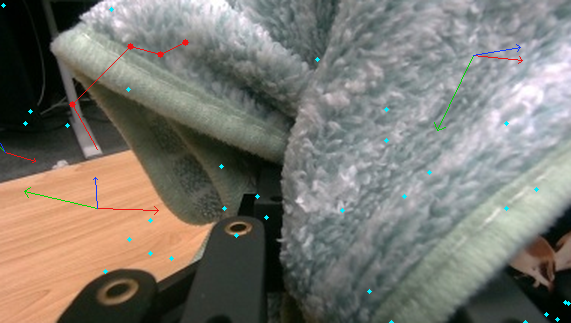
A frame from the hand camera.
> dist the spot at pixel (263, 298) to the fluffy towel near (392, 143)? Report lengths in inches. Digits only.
1.5
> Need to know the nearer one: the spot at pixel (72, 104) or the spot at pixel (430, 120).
spot at pixel (430, 120)
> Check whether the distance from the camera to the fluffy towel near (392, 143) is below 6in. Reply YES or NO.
YES
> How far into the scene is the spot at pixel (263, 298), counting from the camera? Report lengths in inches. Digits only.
2.4
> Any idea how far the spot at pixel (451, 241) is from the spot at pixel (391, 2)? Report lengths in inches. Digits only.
1.7
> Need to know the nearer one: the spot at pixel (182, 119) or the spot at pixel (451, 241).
spot at pixel (451, 241)
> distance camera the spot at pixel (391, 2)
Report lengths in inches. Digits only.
2.4
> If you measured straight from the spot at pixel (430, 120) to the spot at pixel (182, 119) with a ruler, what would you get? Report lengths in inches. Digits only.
2.3
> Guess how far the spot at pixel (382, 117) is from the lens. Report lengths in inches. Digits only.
2.5
